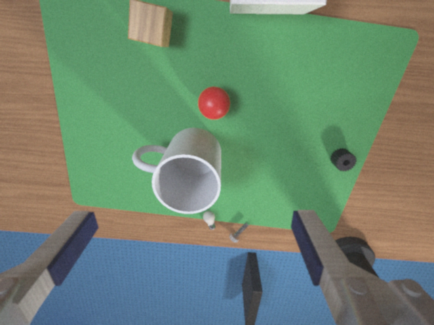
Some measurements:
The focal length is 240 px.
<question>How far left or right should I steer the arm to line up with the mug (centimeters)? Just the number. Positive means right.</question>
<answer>-4.3</answer>
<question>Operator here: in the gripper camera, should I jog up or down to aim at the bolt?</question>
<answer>down</answer>
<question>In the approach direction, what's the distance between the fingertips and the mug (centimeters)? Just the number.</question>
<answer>24.6</answer>
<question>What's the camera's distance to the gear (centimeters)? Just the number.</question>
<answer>34.5</answer>
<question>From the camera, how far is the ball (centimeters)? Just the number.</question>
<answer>29.4</answer>
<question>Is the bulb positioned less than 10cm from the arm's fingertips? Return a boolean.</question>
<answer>False</answer>
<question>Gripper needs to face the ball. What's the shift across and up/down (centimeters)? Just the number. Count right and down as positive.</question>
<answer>0.4, -0.3</answer>
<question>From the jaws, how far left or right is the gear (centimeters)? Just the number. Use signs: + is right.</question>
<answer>19.2</answer>
